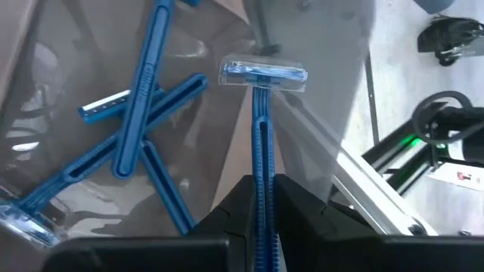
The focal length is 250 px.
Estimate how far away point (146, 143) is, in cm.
13.6
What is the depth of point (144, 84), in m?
0.122
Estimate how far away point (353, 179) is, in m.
0.162
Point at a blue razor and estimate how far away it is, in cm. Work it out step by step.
Position in the image: (125, 159)
Endpoints: (132, 85), (153, 91)
Size in pixels = √((153 - 132)² + (91 - 85)²) = 22 px
True size ≈ 1.0 cm
Depth = focal length × true size / size in pixels = 250 × 1.0 / 22 = 11.4 cm
